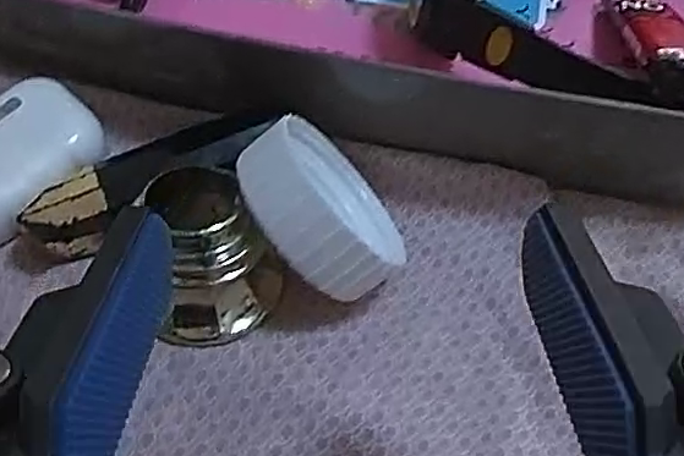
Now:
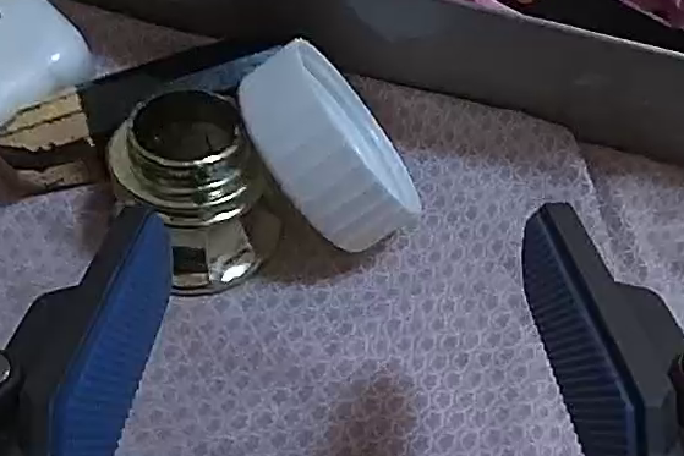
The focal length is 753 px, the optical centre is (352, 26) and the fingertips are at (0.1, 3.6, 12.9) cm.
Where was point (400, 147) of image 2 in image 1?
[388, 203]
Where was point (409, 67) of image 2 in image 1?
[393, 130]
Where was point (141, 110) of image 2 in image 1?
[152, 185]
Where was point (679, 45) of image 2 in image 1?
[637, 97]
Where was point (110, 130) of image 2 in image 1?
[126, 203]
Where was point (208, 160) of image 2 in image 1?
[213, 228]
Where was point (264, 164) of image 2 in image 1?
[262, 230]
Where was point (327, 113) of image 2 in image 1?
[312, 183]
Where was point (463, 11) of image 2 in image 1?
[436, 80]
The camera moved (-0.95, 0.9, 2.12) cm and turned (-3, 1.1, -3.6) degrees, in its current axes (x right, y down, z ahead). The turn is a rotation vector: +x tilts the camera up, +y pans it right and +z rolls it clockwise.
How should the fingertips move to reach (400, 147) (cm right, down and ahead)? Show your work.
Same point in image 1: (388, 203)
Lens distortion: small
Corrected for the turn = (388, 203) rotated by (3, -1.1, 3.6) degrees = (363, 163)
Parallax in x = 363 - 400 = -37 px
Pixels from centre = 363 - 352 = 11 px
Depth = (focal length * move right - pixels from centre * move ahead) / parallax = (753 * (-0.95) - 11 * 2.12) / (-37) = (-715.35 - 23.32) / (-37) = -738.67 / (-37) = 20.0 cm
Right of the camera = (x - centre x) * depth / focal length = (400 - 352) * 20.0 / 753 = 1.3 cm
Down from the camera = (y - centre y) * depth / focal length = (147 - 26) * 20.0 / 753 = 3.2 cm
Offset = (right, down, depth) - fingertips = (1.3, 3.2, 20.0) - (0.1, 3.6, 12.9) = (1.2, -0.4, 7.1) cm
Is that point where the fingertips would close? no
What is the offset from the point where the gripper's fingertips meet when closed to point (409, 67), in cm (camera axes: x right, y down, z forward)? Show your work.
Same point in image 1: (393, 130)
Lens distortion: small
Corrected for the turn = (393, 130) rotated by (3, -1.1, 3.6) degrees = (373, 92)
Parallax in x = 373 - 409 = -36 px
Pixels from centre = 373 - 352 = 21 px
Depth = (focal length * move right - pixels from centre * move ahead) / parallax = (753 * (-0.95) - 21 * 2.12) / (-36) = (-715.35 - 44.52) / (-36) = -759.87 / (-36) = 21.1 cm
Right of the camera = (x - centre x) * depth / focal length = (409 - 352) * 21.1 / 753 = 1.6 cm
Down from the camera = (y - centre y) * depth / focal length = (67 - 26) * 21.1 / 753 = 1.1 cm
Offset = (right, down, depth) - fingertips = (1.6, 1.1, 21.1) - (0.1, 3.6, 12.9) = (1.5, -2.5, 8.2) cm
Is that point where the fingertips would close? no
